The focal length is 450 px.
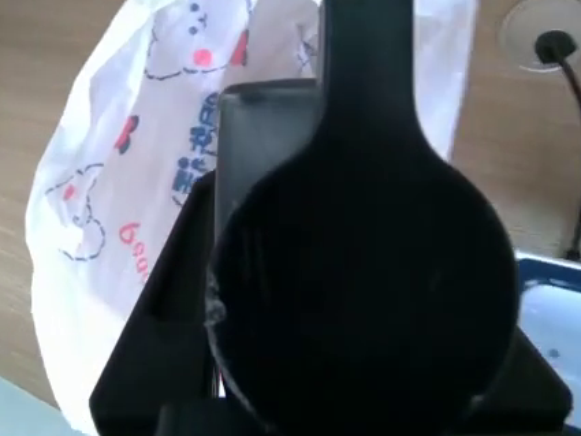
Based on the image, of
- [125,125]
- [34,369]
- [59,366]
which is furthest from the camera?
[34,369]

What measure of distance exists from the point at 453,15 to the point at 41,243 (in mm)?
244

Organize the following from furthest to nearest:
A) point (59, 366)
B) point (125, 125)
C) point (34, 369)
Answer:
point (34, 369), point (125, 125), point (59, 366)

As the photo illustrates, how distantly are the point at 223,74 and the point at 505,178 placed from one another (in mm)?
208

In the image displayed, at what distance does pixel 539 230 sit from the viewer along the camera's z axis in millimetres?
288

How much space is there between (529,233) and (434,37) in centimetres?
14.6

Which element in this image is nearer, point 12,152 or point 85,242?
point 85,242

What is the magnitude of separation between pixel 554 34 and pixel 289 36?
0.18 metres

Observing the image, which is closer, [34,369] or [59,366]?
[59,366]

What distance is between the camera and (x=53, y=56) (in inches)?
17.41

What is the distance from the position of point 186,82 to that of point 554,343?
270mm

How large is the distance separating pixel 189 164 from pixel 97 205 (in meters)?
0.08

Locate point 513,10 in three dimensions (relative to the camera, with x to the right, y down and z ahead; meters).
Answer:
(0.157, -0.147, 0.322)

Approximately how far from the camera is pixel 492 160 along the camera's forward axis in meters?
0.30

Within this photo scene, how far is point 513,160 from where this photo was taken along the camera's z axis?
0.991 ft

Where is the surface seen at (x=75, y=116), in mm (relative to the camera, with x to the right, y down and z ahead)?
(-139, -66, 276)

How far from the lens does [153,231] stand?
322 millimetres

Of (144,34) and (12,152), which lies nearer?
(144,34)

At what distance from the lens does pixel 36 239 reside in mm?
239

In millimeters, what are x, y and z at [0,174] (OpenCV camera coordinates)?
(-295, -44, 427)

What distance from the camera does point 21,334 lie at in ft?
1.26

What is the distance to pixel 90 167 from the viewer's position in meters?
0.28

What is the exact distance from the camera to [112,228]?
0.30m
